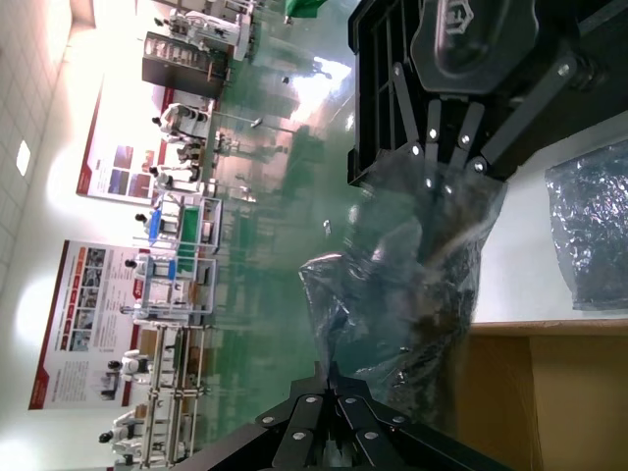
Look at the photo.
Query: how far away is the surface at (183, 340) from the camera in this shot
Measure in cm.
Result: Somewhere near 592.1 cm.
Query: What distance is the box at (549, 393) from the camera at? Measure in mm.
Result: Its depth is about 402 mm.
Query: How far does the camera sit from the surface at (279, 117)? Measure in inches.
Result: About 169.4 in from the camera.
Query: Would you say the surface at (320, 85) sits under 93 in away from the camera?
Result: no
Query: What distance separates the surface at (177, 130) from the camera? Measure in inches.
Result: The camera is 258.4 in from the surface at (177, 130).
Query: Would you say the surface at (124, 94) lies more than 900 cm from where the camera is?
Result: no
